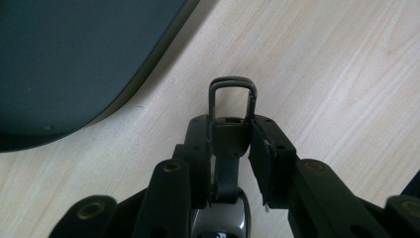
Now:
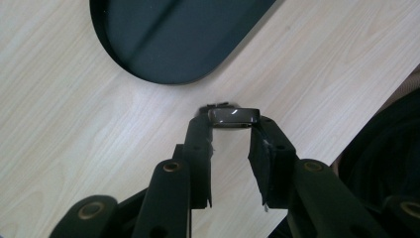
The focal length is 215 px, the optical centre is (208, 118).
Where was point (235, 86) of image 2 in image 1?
[179, 122]
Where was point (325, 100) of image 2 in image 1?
[351, 129]
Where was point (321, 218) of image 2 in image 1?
on the gripper
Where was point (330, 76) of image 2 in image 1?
[359, 84]
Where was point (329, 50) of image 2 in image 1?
[355, 33]
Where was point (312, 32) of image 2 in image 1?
[322, 0]
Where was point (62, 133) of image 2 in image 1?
out of view
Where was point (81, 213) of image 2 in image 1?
on the gripper
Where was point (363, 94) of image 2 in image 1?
[418, 111]
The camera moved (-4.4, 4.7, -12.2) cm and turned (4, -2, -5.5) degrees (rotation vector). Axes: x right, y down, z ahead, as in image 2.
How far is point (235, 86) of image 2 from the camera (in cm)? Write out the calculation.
Match in image 1: (179, 122)
Lens distortion: small
Without the rotation = (179, 122) rotated by (-4, 2, 5.5) degrees = (186, 135)
Parallax in x = 186 - 235 = -49 px
Pixels from centre = 186 - 208 = -22 px
Depth = (focal length × move right - pixels from centre × move ahead) / parallax = (215 × (-4.4) - (-22) × (-12.2)) / (-49) = (-946 - 268.4) / (-49) = -1214.4 / (-49) = 24.8 cm
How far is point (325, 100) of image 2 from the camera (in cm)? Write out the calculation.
Match in image 1: (351, 129)
Lens distortion: small
Without the rotation = (351, 129) rotated by (-4, 2, 5.5) degrees = (361, 159)
Parallax in y = 159 - 100 = 59 px
Pixels from centre = 159 - 118 = 41 px
Depth = (focal length × move down - pixels from centre × move ahead) / parallax = (215 × 4.7 - 41 × (-12.2)) / 59 = (1010.5 - (-500.2)) / 59 = 1510.7 / 59 = 25.6 cm
